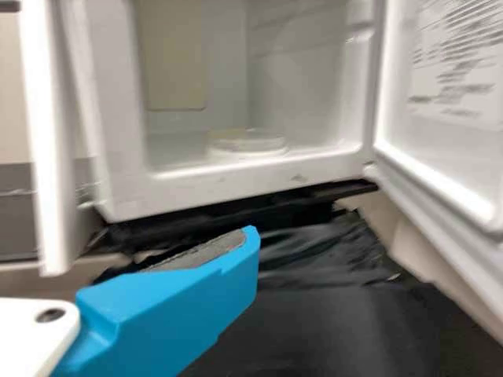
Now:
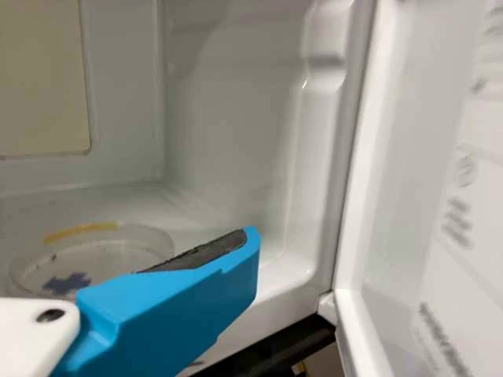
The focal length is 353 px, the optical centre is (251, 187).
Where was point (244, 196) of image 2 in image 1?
[312, 117]
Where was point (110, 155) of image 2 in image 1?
[215, 111]
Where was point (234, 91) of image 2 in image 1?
[304, 54]
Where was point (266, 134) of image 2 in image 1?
[327, 74]
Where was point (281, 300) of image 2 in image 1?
[342, 158]
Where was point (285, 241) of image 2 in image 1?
[341, 134]
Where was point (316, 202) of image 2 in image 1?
[359, 103]
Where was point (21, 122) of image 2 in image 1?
[168, 87]
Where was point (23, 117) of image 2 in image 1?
[169, 84]
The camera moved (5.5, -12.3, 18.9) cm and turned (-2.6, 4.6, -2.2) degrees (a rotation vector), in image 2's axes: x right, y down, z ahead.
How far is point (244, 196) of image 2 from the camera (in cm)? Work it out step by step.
In image 1: (312, 117)
Lens distortion: small
Without the rotation = (312, 117) rotated by (2.6, -4.6, 2.2) degrees = (287, 103)
Parallax in y = 103 - 196 = -93 px
Pixels from centre = 103 - 187 = -84 px
Depth = (focal length × move down - pixels from centre × move ahead) / parallax = (353 × (-12.3) - (-84) × 18.9) / (-93) = (-4341.9 - (-1587.6)) / (-93) = -2754.3 / (-93) = 29.6 cm
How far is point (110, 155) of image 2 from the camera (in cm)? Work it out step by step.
In image 1: (215, 111)
Lens distortion: small
Without the rotation = (215, 111) rotated by (2.6, -4.6, 2.2) degrees = (189, 91)
Parallax in x = 189 - 110 = 79 px
Pixels from centre = 189 - 251 = -62 px
Depth = (focal length × move right - pixels from centre × move ahead) / parallax = (353 × 5.5 - (-62) × 18.9) / 79 = (1941.5 - (-1171.8)) / 79 = 3113.3 / 79 = 39.4 cm
